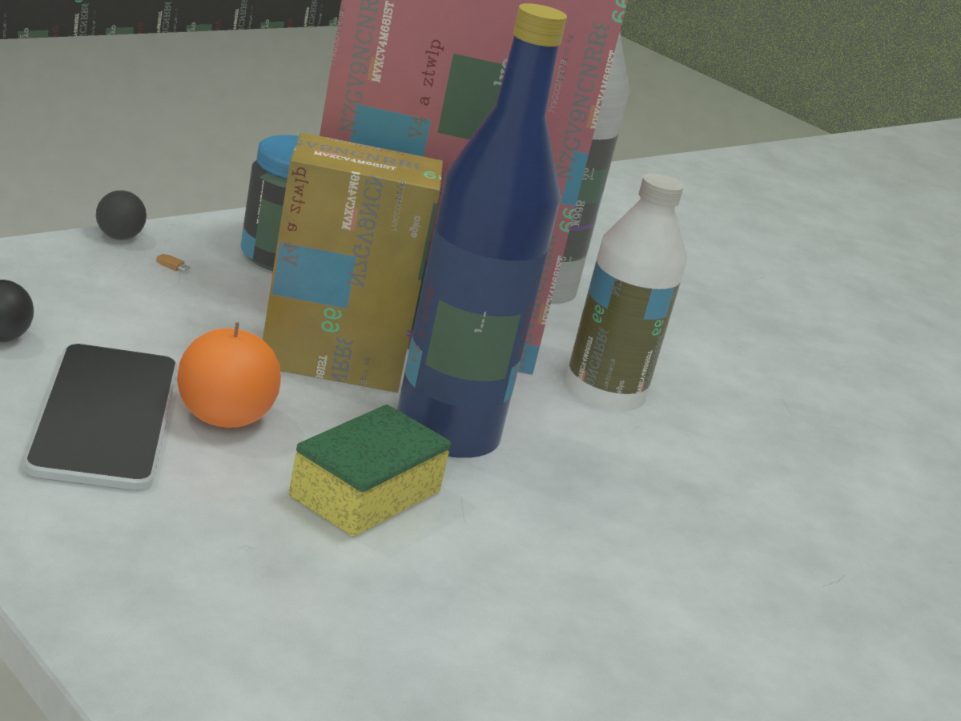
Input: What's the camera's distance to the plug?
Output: From the viewpoint of this photo, the plug is 1169 mm away.
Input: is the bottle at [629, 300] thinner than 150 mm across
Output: yes
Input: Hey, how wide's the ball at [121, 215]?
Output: The breadth of the ball at [121, 215] is about 39 mm.
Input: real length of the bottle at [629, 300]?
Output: The physical length of the bottle at [629, 300] comes to roughly 180 mm.
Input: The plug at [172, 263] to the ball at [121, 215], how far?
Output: As the crow flies, the plug at [172, 263] to the ball at [121, 215] is 57 mm.
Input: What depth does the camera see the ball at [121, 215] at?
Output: The ball at [121, 215] has a depth from the camera of 1175 mm.
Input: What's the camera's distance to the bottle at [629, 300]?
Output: Seen from the camera, the bottle at [629, 300] lies at a depth of 1075 mm.
